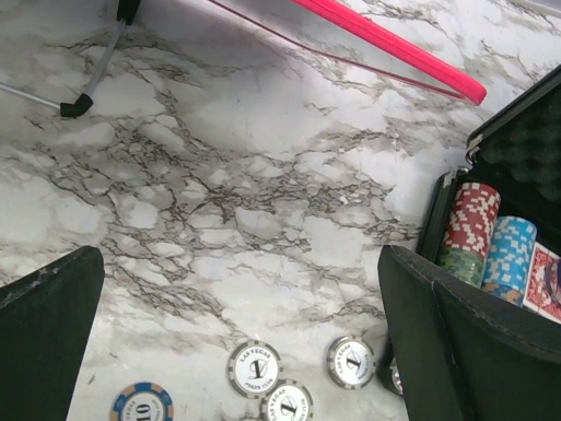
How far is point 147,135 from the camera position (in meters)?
0.369

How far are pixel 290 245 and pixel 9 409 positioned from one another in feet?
0.988

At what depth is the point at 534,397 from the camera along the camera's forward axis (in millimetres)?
69

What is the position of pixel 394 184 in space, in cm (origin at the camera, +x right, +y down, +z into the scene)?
(10.5, -2.4, 44.2)

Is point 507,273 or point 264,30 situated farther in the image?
point 264,30

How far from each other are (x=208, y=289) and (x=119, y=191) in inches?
3.86

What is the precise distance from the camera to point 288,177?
404 mm

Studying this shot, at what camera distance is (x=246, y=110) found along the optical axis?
1.337 feet

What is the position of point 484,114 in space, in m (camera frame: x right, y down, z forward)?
(0.221, -0.104, 0.514)

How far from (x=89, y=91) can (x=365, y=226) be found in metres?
0.254

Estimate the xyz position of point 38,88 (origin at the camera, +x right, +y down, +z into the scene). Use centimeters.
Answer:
(-18.3, -9.3, 34.8)

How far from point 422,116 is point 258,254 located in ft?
0.759

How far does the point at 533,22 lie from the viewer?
596 mm

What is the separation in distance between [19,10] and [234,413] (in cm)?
34.8

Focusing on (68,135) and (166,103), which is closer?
(68,135)

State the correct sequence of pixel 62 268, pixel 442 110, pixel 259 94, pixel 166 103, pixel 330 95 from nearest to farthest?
pixel 62 268
pixel 166 103
pixel 259 94
pixel 330 95
pixel 442 110

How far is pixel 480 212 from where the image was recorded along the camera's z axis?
0.407 metres

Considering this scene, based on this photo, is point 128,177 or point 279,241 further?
point 279,241

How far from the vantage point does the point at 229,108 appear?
0.402 metres

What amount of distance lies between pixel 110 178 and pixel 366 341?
0.238 metres

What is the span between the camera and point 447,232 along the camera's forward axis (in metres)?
0.409

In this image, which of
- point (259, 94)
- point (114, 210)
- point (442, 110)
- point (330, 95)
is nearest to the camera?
point (114, 210)

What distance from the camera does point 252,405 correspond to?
1.118ft
